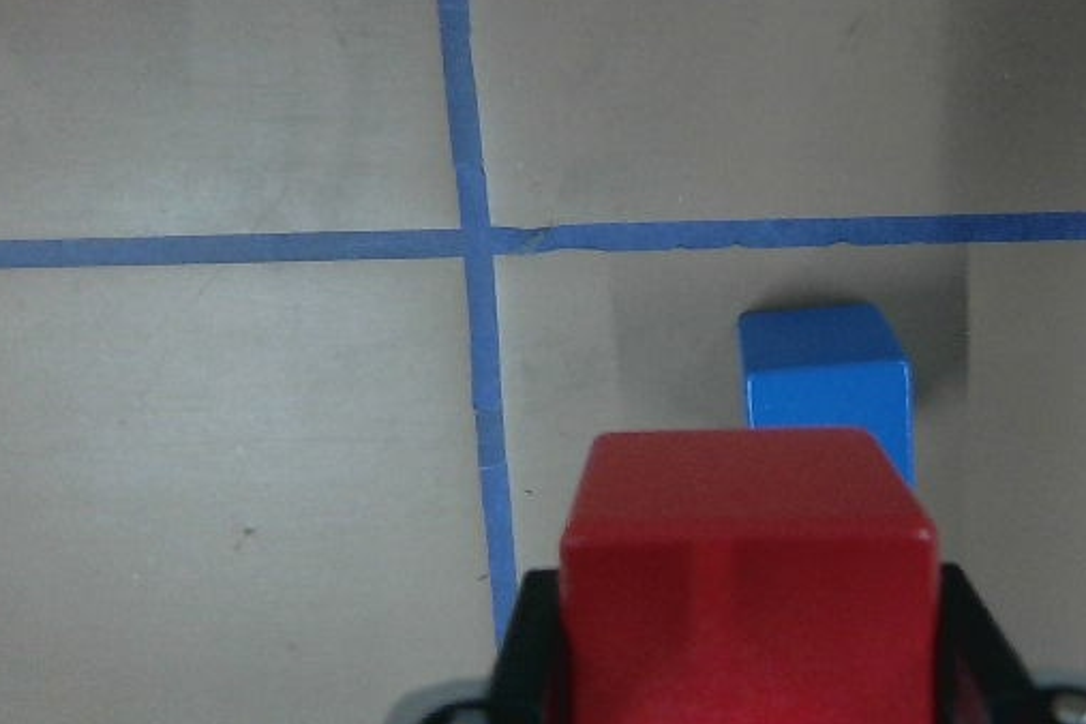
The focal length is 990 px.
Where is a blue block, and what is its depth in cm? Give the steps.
Pixel: (821, 367)
Edge pixels: (749, 404), (911, 393)
Size in the image = √((911 - 749)² + (404 - 393)²) = 162 px
Physical size ≈ 4.8 cm
Depth = focal length · physical size / size in the image = 990 · 4.8 / 162 = 29.3 cm
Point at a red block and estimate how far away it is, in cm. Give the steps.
Pixel: (750, 572)
Edge pixels: (562, 602), (937, 602)
Size in the image = 937 - 562 = 375 px
Physical size ≈ 5.1 cm
Depth = focal length · physical size / size in the image = 990 · 5.1 / 375 = 13.5 cm
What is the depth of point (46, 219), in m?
0.331
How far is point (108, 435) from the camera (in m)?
0.355
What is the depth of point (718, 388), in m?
0.348
